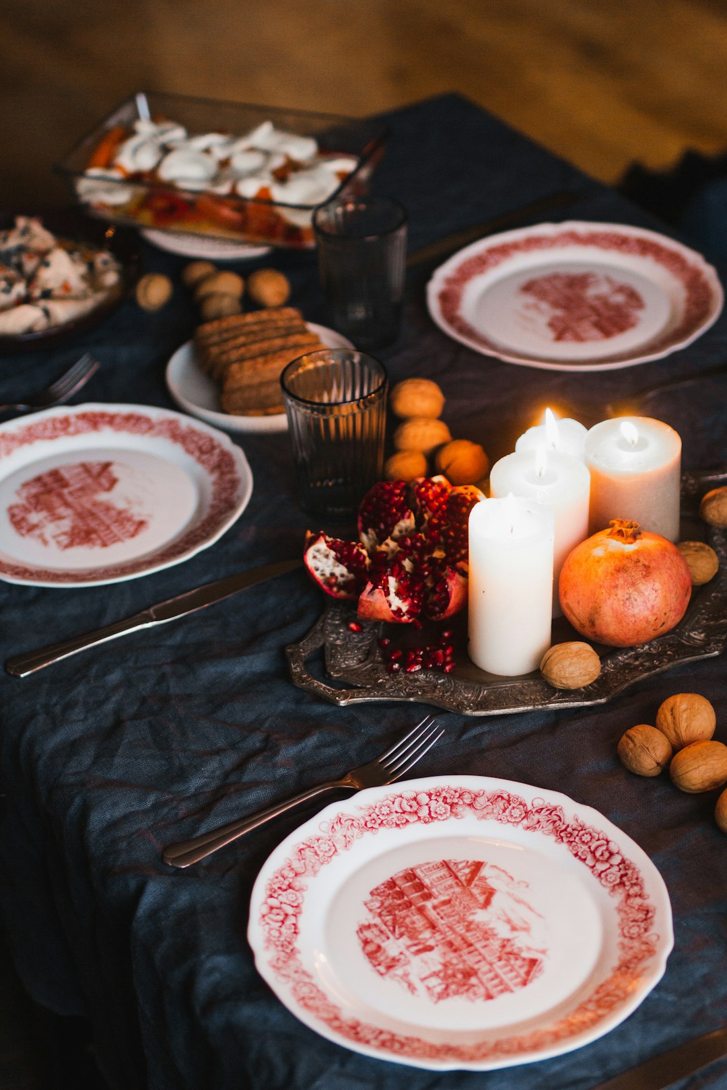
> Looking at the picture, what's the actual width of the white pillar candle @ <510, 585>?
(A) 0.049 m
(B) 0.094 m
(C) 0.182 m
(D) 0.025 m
A
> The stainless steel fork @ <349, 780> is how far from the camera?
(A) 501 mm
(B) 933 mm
B
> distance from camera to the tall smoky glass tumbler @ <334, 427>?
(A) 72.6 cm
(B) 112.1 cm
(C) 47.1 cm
B
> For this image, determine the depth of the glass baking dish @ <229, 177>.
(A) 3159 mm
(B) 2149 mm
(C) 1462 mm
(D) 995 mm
C
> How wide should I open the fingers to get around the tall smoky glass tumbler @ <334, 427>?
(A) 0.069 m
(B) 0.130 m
A
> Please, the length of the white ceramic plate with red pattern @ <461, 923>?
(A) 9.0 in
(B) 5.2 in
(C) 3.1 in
A
